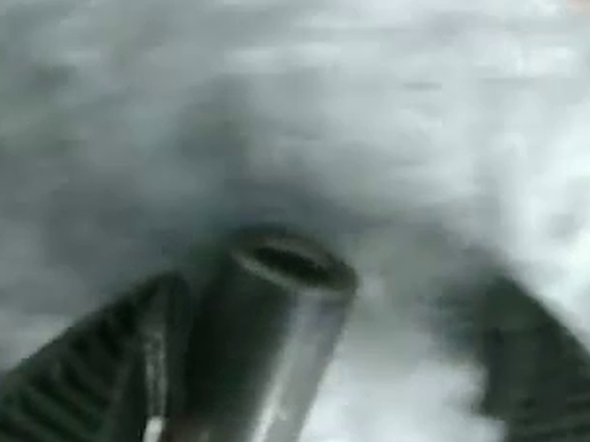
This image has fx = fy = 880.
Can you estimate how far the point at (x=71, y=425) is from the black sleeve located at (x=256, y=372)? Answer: approx. 0.026m
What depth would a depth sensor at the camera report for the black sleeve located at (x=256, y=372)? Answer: approx. 0.113m
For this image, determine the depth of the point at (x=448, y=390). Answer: approx. 0.129m
